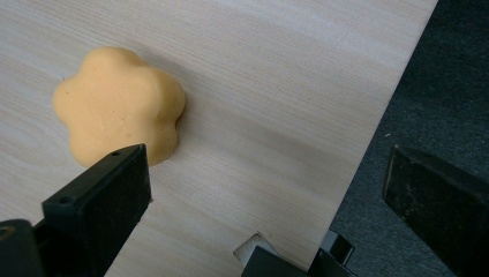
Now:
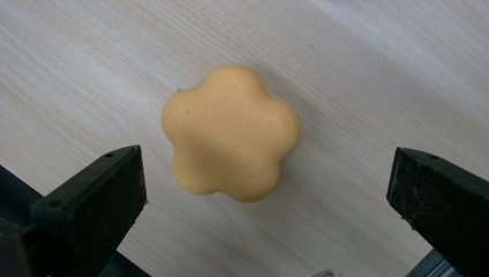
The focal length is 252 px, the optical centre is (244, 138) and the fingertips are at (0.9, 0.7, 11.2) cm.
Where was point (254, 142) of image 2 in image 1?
[125, 105]
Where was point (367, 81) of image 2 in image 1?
[242, 41]
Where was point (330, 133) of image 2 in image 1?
[222, 95]
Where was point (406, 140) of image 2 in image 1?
[291, 85]
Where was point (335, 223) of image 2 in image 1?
[249, 181]
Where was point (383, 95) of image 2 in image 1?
[259, 49]
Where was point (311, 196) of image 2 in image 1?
[219, 159]
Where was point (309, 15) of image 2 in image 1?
out of view
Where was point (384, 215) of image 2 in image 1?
[293, 162]
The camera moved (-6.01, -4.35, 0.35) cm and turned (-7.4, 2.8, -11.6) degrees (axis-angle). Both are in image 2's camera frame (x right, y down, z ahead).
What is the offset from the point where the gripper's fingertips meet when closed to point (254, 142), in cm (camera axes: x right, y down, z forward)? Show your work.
In image 1: (125, 105)
Lens distortion: small
With the camera's turn undone = (125, 105) rotated by (7.4, -2.8, 11.6) degrees = (119, 44)
Parallax in x = 119 − 254 = -135 px
Pixels from centre = 119 − 244 = -125 px
Depth = (focal length × move right − pixels from centre × move ahead) / parallax = (252 × (-6.01) − (-125) × 0.35) / (-135) = (-1514.52 − (-43.75)) / (-135) = -1470.77 / (-135) = 10.9 cm
Right of the camera = (x − centre x) × depth / focal length = (254 − 244) × 10.9 / 252 = 0.4 cm
Down from the camera = (y − centre y) × depth / focal length = (142 − 138) × 10.9 / 252 = 0.2 cm
Offset = (right, down, depth) − fingertips = (0.4, 0.2, 10.9) − (0.9, 0.7, 11.2) = (-0.5, -0.5, -0.3) cm
Is that point where the fingertips would close? yes
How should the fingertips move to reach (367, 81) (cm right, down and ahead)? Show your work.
In image 1: (242, 41)
Lens distortion: small
With the camera's turn undone = (242, 41) rotated by (7.4, -2.8, 11.6) degrees = (253, 2)
Parallax in x = 253 − 367 = -114 px
Pixels from centre = 253 − 244 = 9 px
Depth = (focal length × move right − pixels from centre × move ahead) / parallax = (252 × (-6.01) − 9 × 0.35) / (-114) = (-1514.52 − 3.15) / (-114) = -1517.67 / (-114) = 13.3 cm
Right of the camera = (x − centre x) × depth / focal length = (367 − 244) × 13.3 / 252 = 6.5 cm
Down from the camera = (y − centre y) × depth / focal length = (81 − 138) × 13.3 / 252 = -3.0 cm
Offset = (right, down, depth) − fingertips = (6.5, -3.0, 13.3) − (0.9, 0.7, 11.2) = (5.6, -3.7, 2.1) cm
Is that point where the fingertips would close? no
